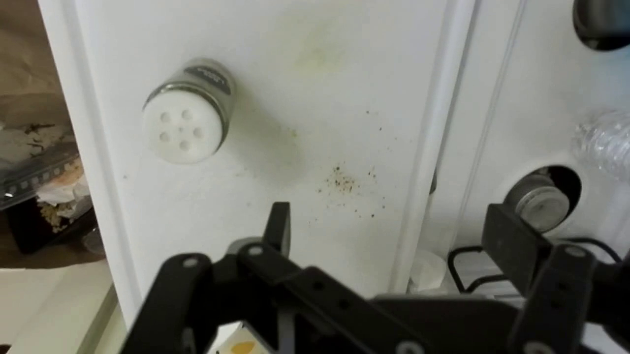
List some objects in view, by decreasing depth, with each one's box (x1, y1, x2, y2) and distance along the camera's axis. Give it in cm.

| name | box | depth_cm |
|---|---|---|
| clear plastic container | [0, 142, 79, 210] | 49.8 |
| clear plastic bottle | [573, 111, 630, 183] | 36.4 |
| brown paper bag | [0, 0, 69, 127] | 35.4 |
| metal lidded jar | [143, 58, 236, 164] | 17.8 |

